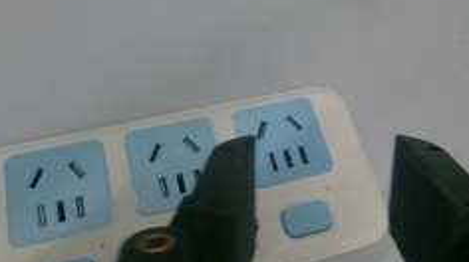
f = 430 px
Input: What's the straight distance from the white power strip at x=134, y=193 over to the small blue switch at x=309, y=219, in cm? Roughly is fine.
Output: Roughly 6 cm.
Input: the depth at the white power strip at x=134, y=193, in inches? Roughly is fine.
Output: Roughly 6 in.
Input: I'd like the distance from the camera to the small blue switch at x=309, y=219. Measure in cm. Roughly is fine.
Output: Roughly 16 cm.
